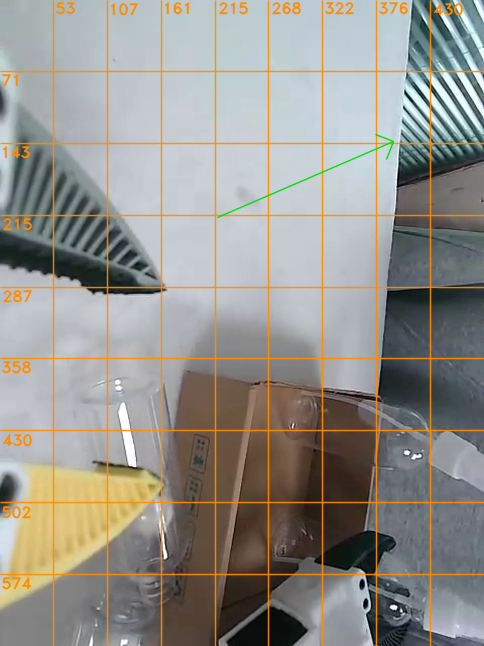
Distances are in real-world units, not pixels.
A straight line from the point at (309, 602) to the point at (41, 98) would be 30.0 cm long.
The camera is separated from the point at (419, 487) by 47.0 cm.
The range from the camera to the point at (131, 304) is 27.1 cm.
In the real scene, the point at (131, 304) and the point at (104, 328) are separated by 2.3 cm, point to point.
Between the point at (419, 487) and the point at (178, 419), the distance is 30.3 cm.
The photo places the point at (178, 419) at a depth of 29.4 cm.
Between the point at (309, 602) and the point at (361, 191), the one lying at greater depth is the point at (361, 191).
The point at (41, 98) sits 22.5 cm from the camera.
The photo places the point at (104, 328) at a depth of 25.7 cm.
